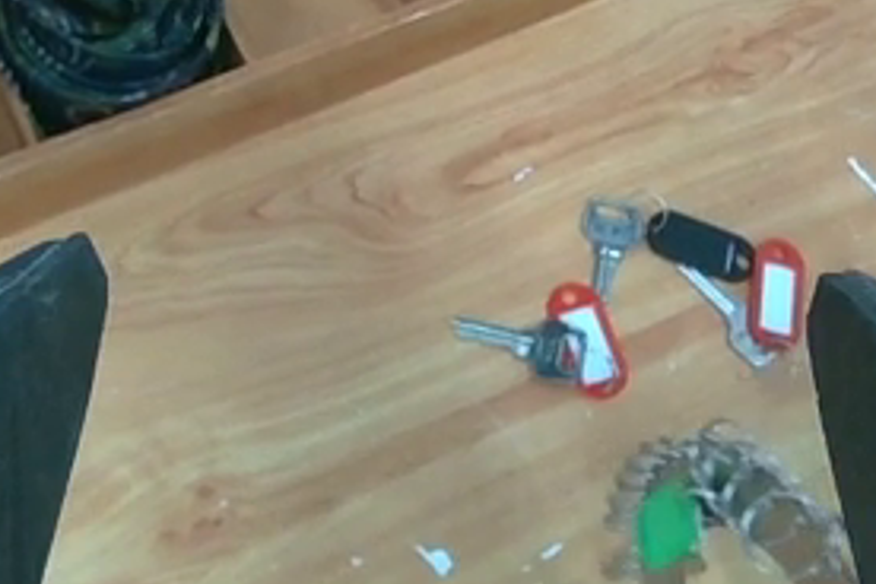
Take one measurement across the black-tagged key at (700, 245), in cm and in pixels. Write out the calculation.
Actual span ≈ 4.8 cm
Endpoints: (648, 225), (754, 267)
Apparent span = √((754 - 648)² + (267 - 225)²) = 114 px
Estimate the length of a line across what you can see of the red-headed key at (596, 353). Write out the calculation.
Actual span ≈ 4.7 cm
Endpoints: (566, 284), (614, 394)
Apparent span = √((614 - 566)² + (394 - 284)²) = 120 px
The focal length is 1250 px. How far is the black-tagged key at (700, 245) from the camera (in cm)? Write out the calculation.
Depth = focal length · actual span / apparent span = 1250 · 4.8 / 114 = 52.6 cm
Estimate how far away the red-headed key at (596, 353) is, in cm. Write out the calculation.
Depth = focal length · actual span / apparent span = 1250 · 4.7 / 120 = 49.0 cm
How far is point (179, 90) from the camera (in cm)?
45.5
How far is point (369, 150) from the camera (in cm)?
51.1
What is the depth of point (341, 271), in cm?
48.4
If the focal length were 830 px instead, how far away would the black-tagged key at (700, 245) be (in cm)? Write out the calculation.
Depth = focal length · actual span / apparent span = 830 · 4.8 / 114 = 34.9 cm
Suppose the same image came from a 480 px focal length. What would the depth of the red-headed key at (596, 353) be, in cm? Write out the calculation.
Depth = focal length · actual span / apparent span = 480 · 4.7 / 120 = 18.8 cm
